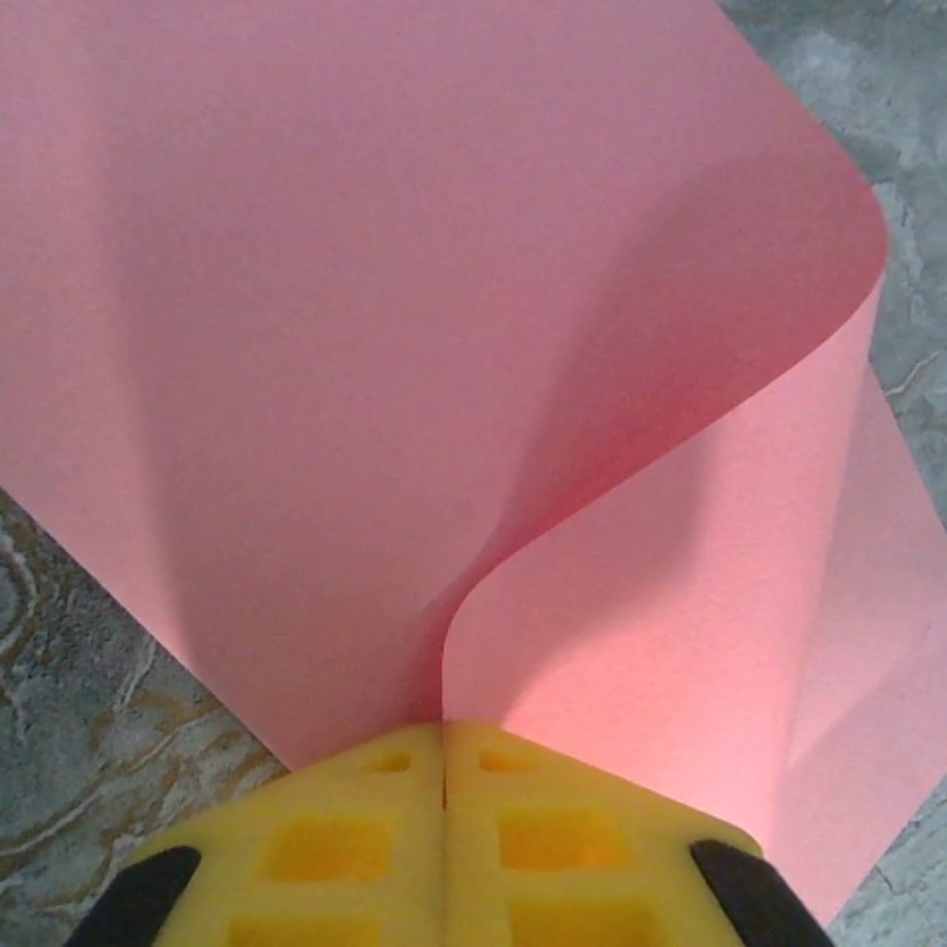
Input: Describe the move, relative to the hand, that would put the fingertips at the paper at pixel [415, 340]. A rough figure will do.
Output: 0 centimetres to the left, 5 centimetres up and 1 centimetre forward
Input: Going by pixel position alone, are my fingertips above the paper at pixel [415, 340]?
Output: no
